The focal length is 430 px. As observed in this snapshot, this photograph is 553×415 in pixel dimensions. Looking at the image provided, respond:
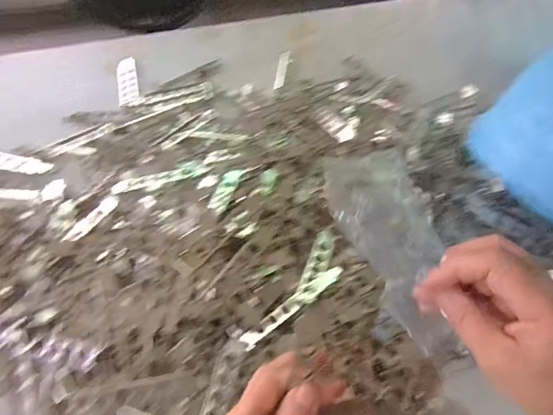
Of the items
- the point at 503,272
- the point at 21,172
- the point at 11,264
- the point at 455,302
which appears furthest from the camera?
the point at 21,172

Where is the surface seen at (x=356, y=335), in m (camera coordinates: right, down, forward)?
(0.077, 0.124, 0.418)

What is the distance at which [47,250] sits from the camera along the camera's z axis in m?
0.45

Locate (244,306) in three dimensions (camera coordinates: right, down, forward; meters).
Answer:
(-0.031, 0.094, 0.412)

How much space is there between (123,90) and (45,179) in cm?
18.5

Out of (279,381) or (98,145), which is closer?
(279,381)

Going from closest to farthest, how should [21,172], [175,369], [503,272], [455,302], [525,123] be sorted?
1. [503,272]
2. [455,302]
3. [175,369]
4. [21,172]
5. [525,123]

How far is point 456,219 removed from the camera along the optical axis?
52.6 centimetres

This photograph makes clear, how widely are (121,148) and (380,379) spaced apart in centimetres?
41.5

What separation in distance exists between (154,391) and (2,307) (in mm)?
178

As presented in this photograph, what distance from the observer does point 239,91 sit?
0.65 meters

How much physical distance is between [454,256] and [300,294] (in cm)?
16.1

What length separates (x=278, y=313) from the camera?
412 millimetres

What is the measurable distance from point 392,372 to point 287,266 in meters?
0.14

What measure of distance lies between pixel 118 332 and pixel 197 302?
75 mm

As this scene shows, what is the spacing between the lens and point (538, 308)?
10.53 inches

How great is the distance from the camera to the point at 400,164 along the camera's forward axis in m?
0.55

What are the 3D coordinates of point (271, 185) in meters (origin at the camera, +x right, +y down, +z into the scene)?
(-0.006, -0.026, 0.508)

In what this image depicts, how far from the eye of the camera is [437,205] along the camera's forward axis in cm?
53.7

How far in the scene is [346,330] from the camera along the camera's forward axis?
1.368 feet

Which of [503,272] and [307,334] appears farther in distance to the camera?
[307,334]

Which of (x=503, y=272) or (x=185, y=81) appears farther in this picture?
(x=185, y=81)

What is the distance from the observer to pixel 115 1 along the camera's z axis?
1.14 meters
